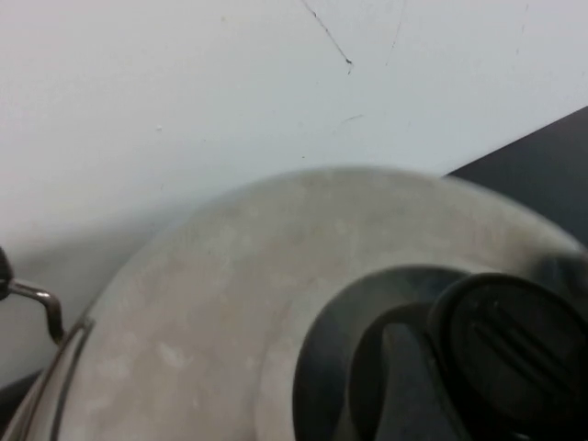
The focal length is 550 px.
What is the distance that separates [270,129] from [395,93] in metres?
0.097

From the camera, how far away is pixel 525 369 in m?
0.099

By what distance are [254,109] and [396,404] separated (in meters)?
0.252

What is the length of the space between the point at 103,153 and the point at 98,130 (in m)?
0.013

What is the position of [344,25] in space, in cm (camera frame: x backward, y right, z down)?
(-31.3, 3.0, -11.4)

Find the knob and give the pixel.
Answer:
(510, 354)

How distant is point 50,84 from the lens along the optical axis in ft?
0.795

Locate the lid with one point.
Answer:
(229, 312)

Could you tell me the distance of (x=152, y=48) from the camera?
0.847ft

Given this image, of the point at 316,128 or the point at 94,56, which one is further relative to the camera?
the point at 316,128

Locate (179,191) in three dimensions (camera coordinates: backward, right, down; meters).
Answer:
(-0.312, -0.062, -0.020)

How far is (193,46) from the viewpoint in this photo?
10.58 inches

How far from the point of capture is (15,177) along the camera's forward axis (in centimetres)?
25.4

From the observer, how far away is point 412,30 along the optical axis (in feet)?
1.134

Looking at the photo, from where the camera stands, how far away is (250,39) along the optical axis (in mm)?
285

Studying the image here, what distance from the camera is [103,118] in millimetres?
265

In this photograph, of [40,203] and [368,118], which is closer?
[40,203]

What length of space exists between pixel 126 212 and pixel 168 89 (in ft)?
0.232

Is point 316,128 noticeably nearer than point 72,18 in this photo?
No
